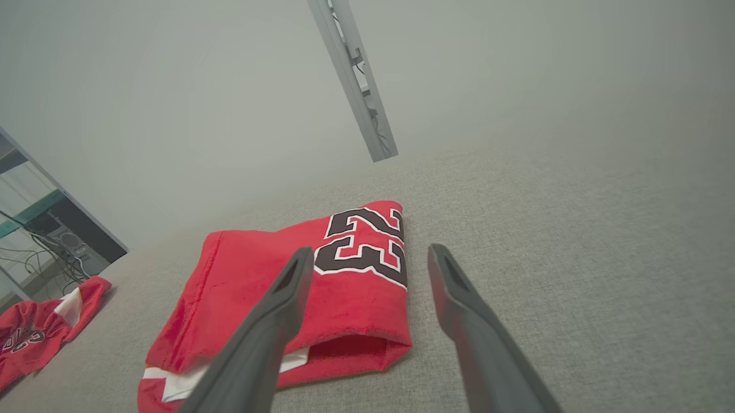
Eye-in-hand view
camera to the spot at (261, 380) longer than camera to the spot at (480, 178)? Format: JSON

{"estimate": false}

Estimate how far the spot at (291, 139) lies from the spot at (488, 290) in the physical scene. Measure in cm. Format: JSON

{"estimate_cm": 65.7}

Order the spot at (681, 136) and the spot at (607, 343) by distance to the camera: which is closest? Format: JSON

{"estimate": "spot at (607, 343)"}

